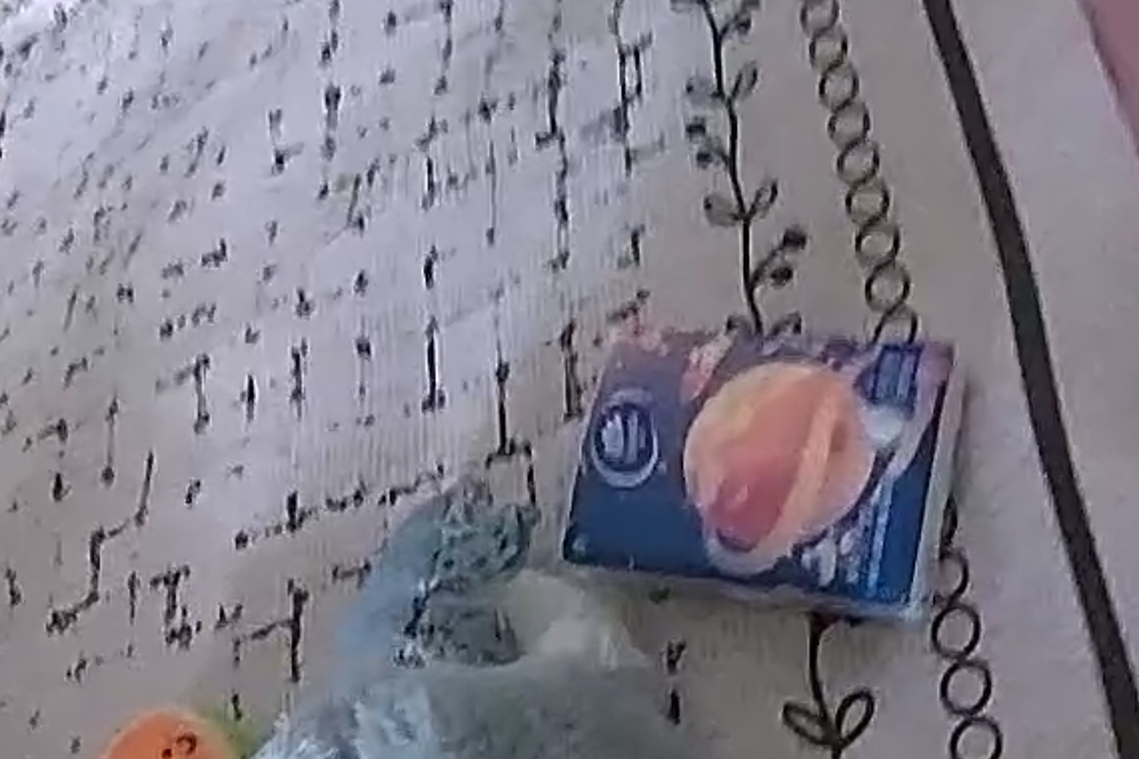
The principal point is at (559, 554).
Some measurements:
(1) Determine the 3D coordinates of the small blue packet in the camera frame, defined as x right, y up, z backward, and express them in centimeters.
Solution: (3.2, 0.5, -27.9)
